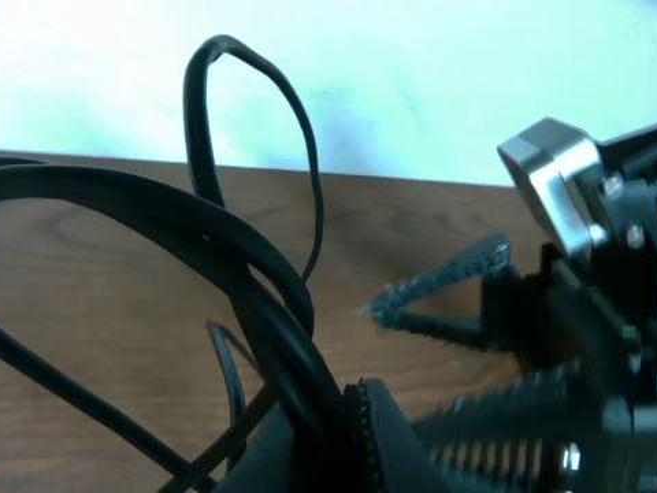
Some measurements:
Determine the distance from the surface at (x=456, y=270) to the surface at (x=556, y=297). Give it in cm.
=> 5.1 centimeters
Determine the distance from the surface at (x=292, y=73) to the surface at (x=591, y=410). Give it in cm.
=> 46.0 centimeters
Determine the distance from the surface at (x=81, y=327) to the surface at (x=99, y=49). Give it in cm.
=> 27.2 centimeters
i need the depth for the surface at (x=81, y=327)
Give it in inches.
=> 17.4 inches
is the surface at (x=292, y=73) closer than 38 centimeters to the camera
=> No
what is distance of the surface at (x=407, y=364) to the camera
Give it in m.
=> 0.553 meters
